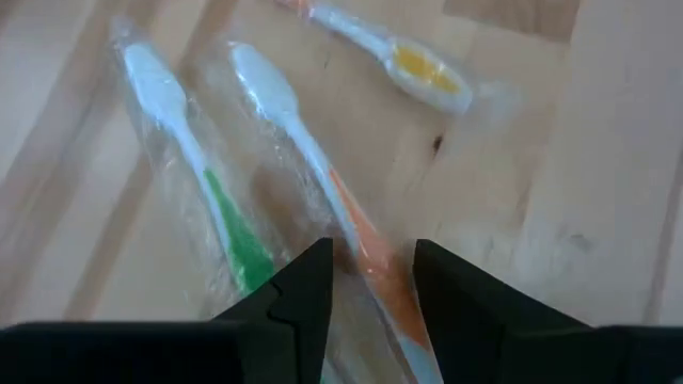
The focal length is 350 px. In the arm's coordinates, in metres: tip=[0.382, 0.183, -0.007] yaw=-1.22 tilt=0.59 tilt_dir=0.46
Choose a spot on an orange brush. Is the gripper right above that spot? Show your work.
Orange brush: pixel (352, 230)
Going straight down, the gripper lands at: (373, 252)
Offset right in the picture ≈ -0.006 m
Offset up in the picture ≈ 0.007 m
Picture right, in the arm's axes = (cos(yaw), sin(yaw)) = (cos(-1.22), sin(-1.22)) = (0.344, -0.939)
Picture up, in the arm's axes = (-sin(yaw), cos(yaw)) = (0.939, 0.344)
Move = offset right × picture right + offset up × picture up = -0.006 × (0.344, -0.939) + 0.007 × (0.939, 0.344) = (0.005, 0.008) m
Target = tip + move = (0.382, 0.183) + (0.005, 0.008) = (0.387, 0.191) m
Distance to move = √(0.005² + 0.008²) = 0.009 m
Lined up (within 0.02 m)? 0.009 < 0.02, so yes
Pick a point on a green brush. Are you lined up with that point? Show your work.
Green brush: pixel (219, 218)
Going straight down, the gripper lands at: (373, 252)
Offset right in the picture ≈ -0.051 m
Offset up in the picture ≈ 0.011 m
Picture right, in the arm's axes = (cos(yaw), sin(yaw)) = (cos(-1.22), sin(-1.22)) = (0.344, -0.939)
Picture up, in the arm's axes = (-sin(yaw), cos(yaw)) = (0.939, 0.344)
Move = offset right × picture right + offset up × picture up = -0.051 × (0.344, -0.939) + 0.011 × (0.939, 0.344) = (-0.007, 0.052) m
Target = tip + move = (0.382, 0.183) + (-0.007, 0.052) = (0.375, 0.235) m
Distance to move = √((-0.007)² + 0.052²) = 0.052 m
Lined up (within 0.02 m)? 0.052 ≥ 0.02, so no
